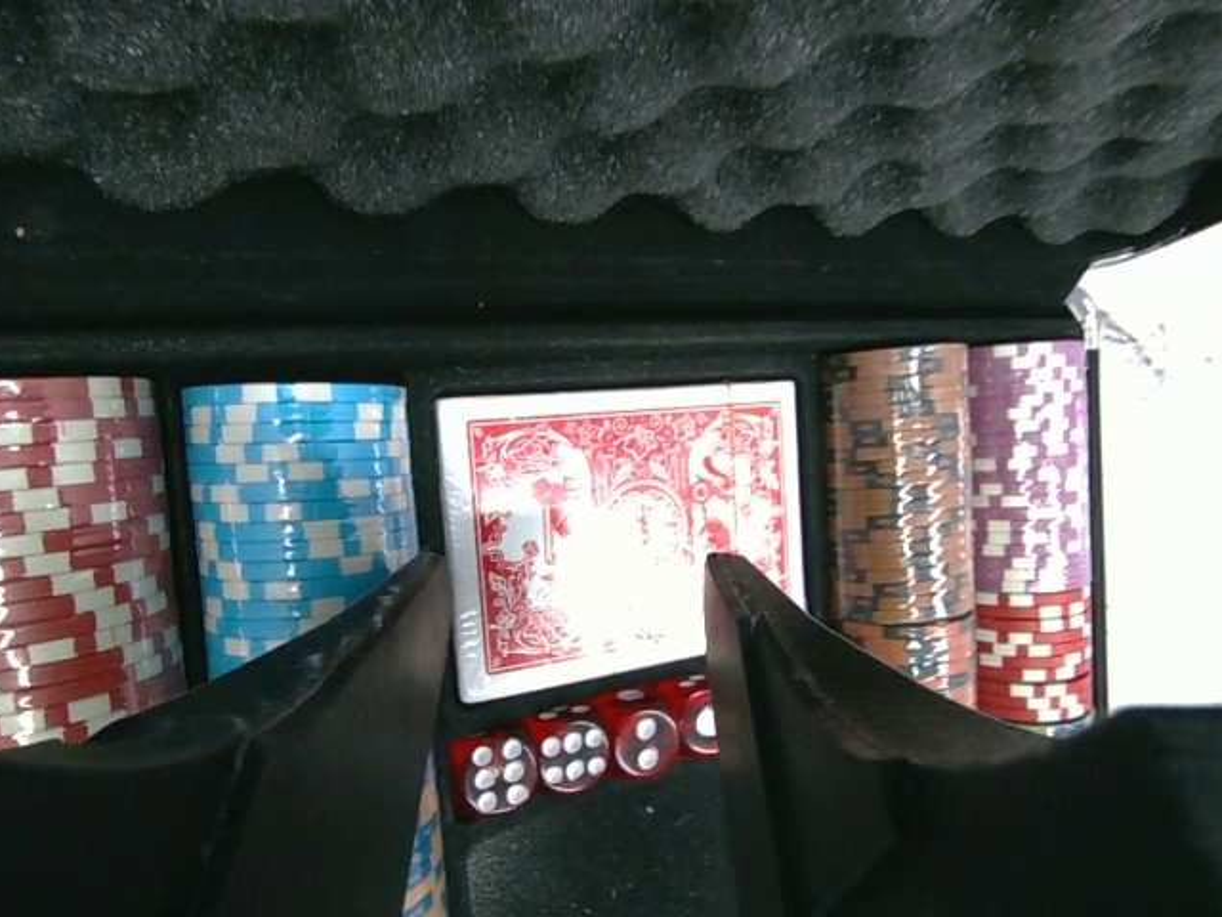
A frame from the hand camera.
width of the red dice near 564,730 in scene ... 16 mm
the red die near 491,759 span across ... 17 mm
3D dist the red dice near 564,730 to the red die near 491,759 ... 17 mm
